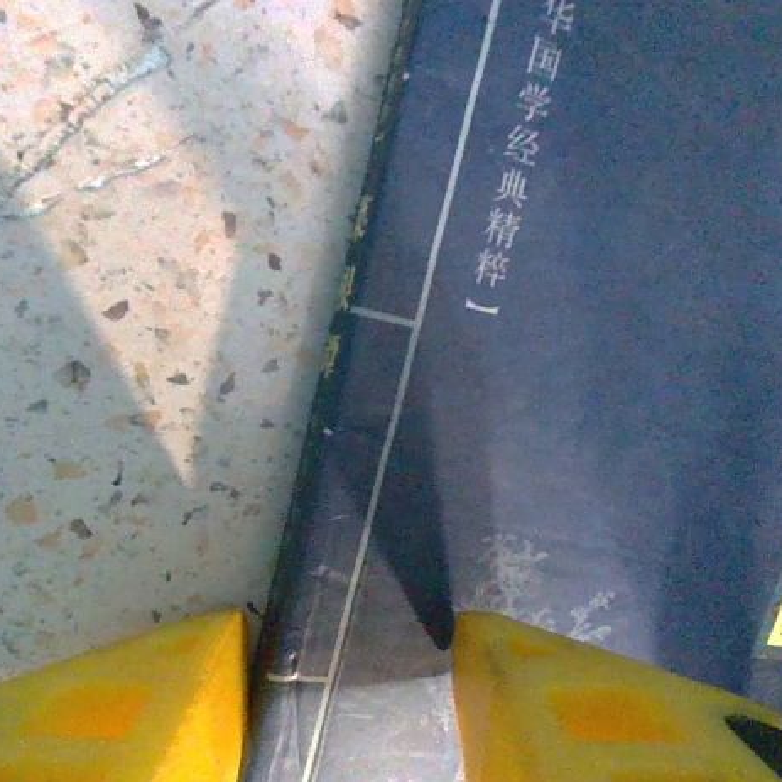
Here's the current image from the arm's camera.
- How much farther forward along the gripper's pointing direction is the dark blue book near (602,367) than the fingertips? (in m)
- The remaining forward travel before the fingers are even with the dark blue book near (602,367) is 0.016 m.
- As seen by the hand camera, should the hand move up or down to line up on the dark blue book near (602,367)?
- In the gripper's camera frame, the direction toward the dark blue book near (602,367) is up.
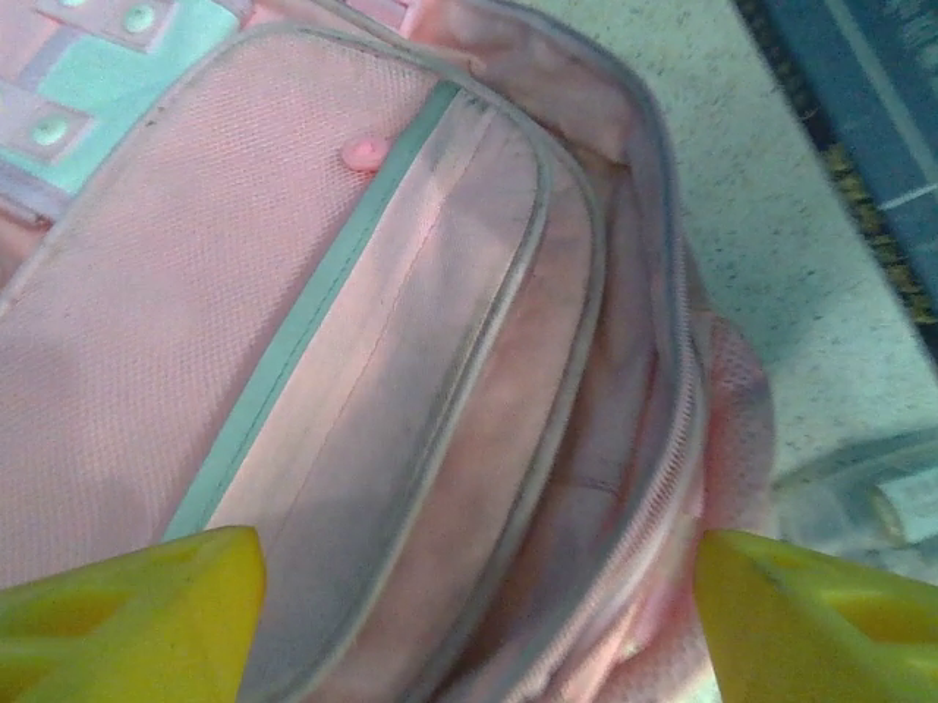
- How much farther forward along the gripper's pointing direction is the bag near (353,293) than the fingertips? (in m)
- The remaining forward travel before the fingers are even with the bag near (353,293) is 0.100 m.
